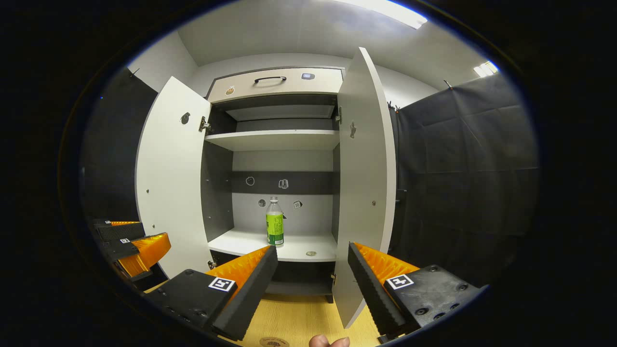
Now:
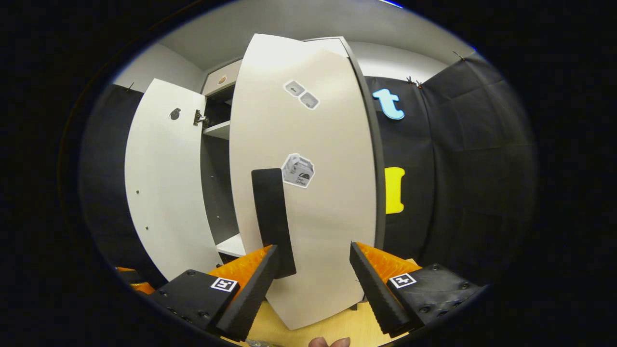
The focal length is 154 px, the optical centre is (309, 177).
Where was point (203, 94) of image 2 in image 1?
[208, 101]
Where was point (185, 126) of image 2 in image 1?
[192, 131]
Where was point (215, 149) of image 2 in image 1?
[210, 155]
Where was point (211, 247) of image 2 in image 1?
[204, 245]
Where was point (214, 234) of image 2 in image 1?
[206, 233]
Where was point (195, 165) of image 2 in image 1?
[197, 169]
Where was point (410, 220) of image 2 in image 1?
hidden
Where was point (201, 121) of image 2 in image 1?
[205, 128]
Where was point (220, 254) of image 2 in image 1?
[210, 251]
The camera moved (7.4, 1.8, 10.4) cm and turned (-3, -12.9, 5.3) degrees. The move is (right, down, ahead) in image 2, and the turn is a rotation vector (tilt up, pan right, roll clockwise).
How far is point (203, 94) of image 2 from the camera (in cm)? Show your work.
Same point in image 1: (208, 101)
Lens distortion: too large to triangulate
Depth by eye ≈ 37.3 cm
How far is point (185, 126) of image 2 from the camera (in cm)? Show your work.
Same point in image 1: (192, 131)
Lens distortion: too large to triangulate
Depth by eye ≈ 32.2 cm
